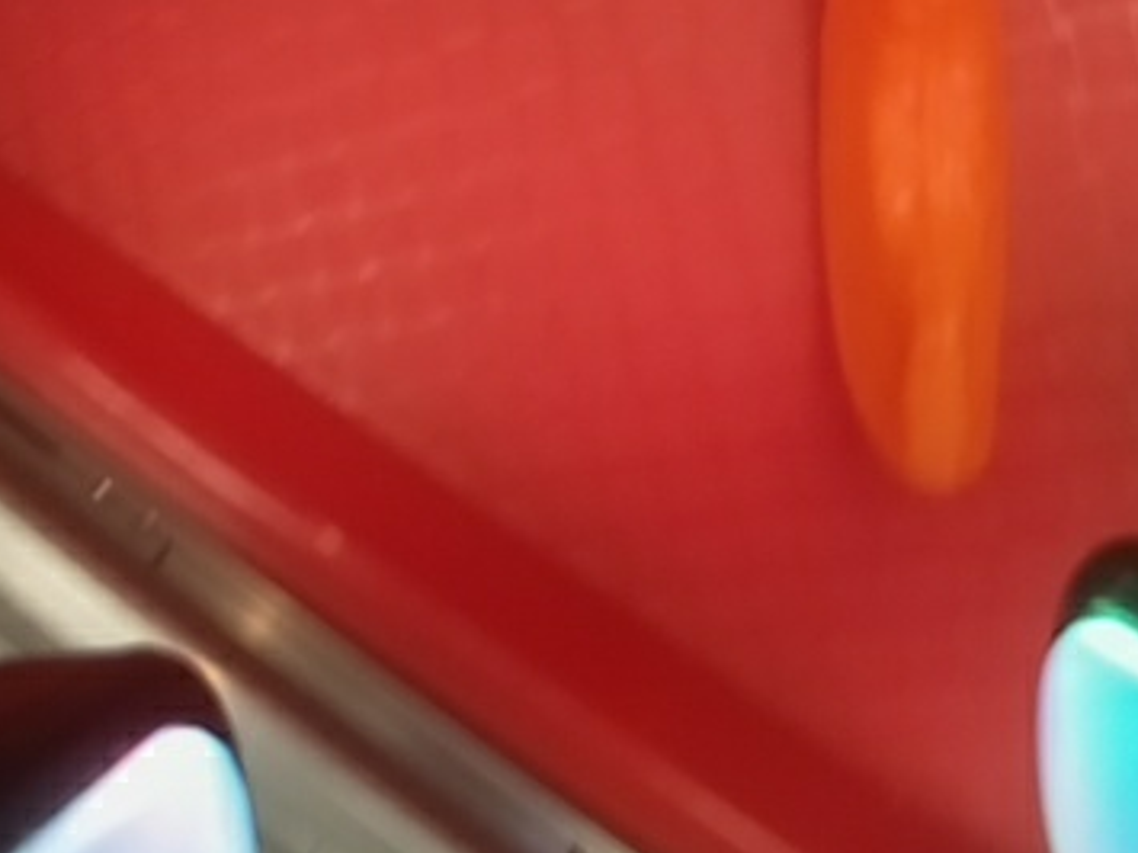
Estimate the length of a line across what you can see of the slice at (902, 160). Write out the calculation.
Physical size ≈ 1.9 cm
Opposite edges: (815, 160), (1011, 160)
Apparent size = 1011 - 815 = 196 px
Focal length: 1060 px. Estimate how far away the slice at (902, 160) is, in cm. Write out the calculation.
Depth = focal length * physical size / apparent size = 1060 * 1.9 / 196 = 10.3 cm
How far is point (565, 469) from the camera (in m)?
0.131
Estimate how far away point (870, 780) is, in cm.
12.8
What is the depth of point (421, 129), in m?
0.129
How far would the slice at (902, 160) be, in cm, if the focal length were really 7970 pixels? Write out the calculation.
Depth = focal length * physical size / apparent size = 7970 * 1.9 / 196 = 77.3 cm
